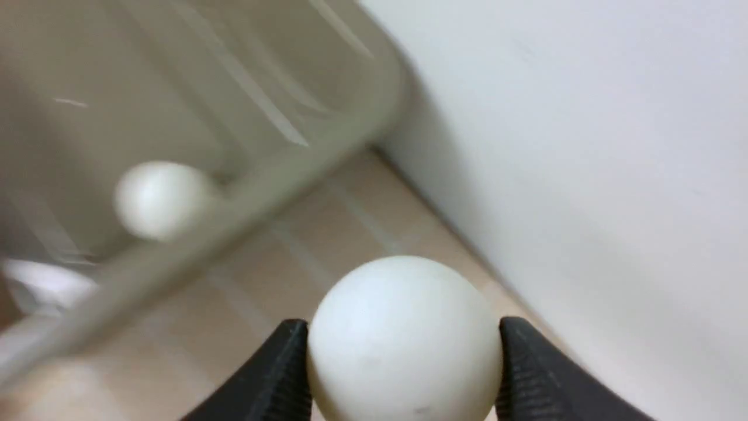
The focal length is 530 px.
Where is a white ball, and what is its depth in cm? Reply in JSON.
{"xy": [404, 355], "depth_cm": 9.3}
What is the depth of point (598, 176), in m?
0.172
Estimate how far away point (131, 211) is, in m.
0.259
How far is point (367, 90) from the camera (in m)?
0.201
